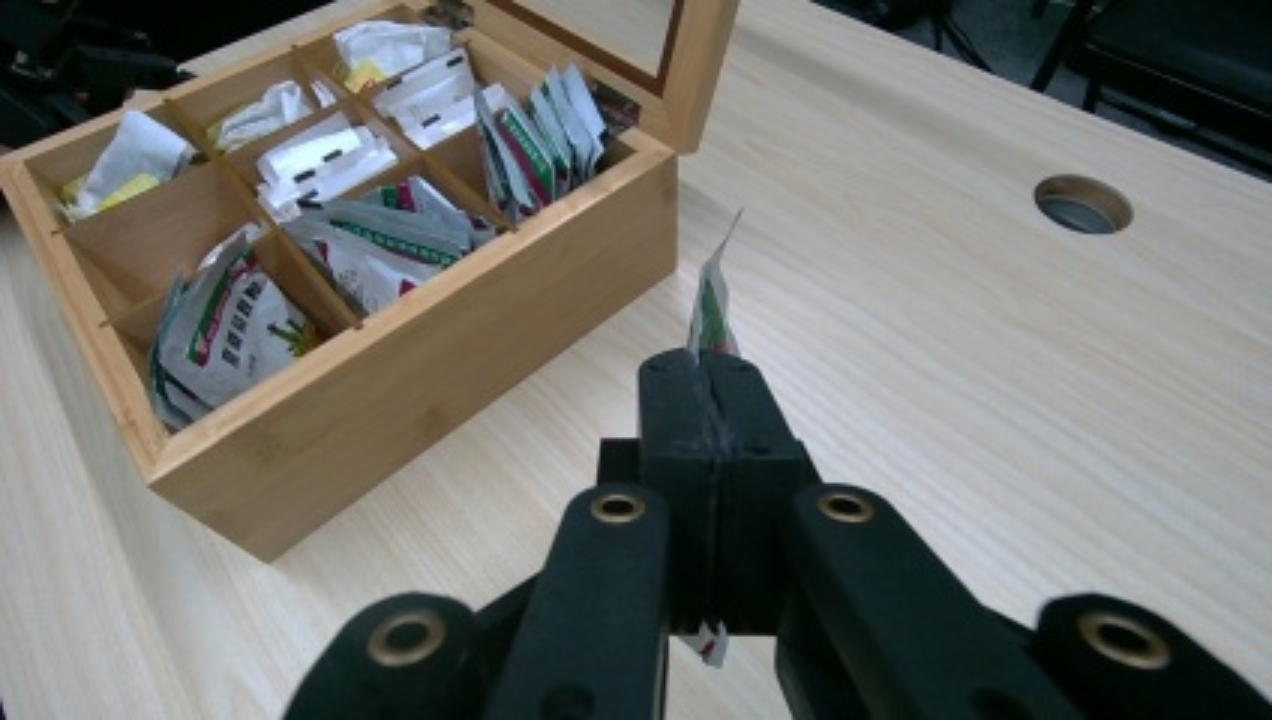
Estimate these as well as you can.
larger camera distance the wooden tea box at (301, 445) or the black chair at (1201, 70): black chair
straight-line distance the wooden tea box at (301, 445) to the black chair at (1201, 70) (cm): 109.3
